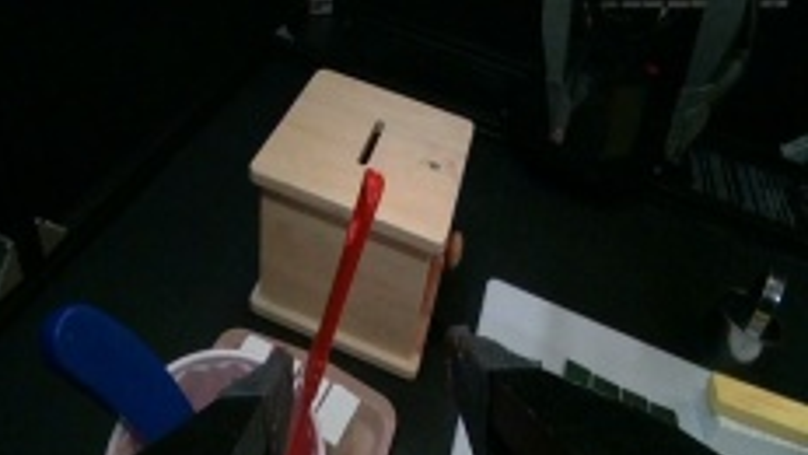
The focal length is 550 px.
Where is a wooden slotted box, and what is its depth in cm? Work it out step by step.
Position in the image: (309, 176)
Endpoints: (259, 198), (446, 242)
Apparent size = √((446 − 259)² + (242 − 198)²) = 192 px
Actual size ≈ 14.5 cm
Distance from the camera = focal length × actual size / apparent size = 550 × 14.5 / 192 = 41.5 cm
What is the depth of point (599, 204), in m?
0.619
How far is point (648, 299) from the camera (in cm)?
53.0
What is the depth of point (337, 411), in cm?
36.4
